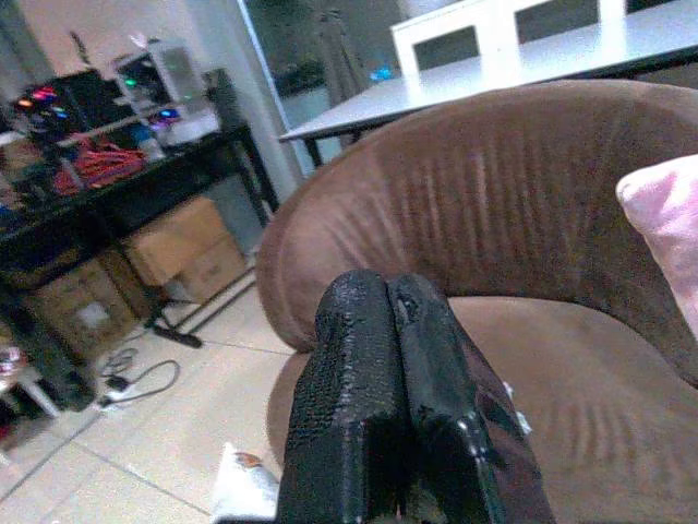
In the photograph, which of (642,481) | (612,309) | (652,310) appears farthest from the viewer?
(612,309)

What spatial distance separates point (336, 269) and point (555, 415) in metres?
0.459

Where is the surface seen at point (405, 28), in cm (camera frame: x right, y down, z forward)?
(18.3, -80.1, 152.4)

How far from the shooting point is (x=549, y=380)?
0.618m

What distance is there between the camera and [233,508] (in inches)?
25.29

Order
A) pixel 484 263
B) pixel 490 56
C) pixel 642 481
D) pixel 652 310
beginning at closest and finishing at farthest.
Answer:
pixel 642 481 < pixel 652 310 < pixel 484 263 < pixel 490 56

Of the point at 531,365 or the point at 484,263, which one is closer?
the point at 531,365

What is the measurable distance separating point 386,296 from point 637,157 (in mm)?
690

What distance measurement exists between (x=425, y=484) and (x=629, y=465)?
56.2cm

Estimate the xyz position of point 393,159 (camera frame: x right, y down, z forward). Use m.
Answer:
(0.082, -0.203, 0.887)

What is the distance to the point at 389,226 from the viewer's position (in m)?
0.888

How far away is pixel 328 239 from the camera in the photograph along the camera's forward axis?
869mm

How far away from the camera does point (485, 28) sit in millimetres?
1402

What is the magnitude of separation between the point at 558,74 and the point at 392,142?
33.8cm

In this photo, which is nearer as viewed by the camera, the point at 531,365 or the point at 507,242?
the point at 531,365

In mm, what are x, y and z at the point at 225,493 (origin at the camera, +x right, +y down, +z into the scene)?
(-194, 355, 676)

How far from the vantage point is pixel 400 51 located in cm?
157.4

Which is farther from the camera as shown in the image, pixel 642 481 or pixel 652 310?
pixel 652 310

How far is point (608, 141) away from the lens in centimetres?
66.7

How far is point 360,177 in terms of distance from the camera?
2.940 feet

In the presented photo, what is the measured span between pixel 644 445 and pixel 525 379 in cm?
15.8

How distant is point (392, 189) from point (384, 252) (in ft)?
0.415

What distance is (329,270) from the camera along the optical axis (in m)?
0.865
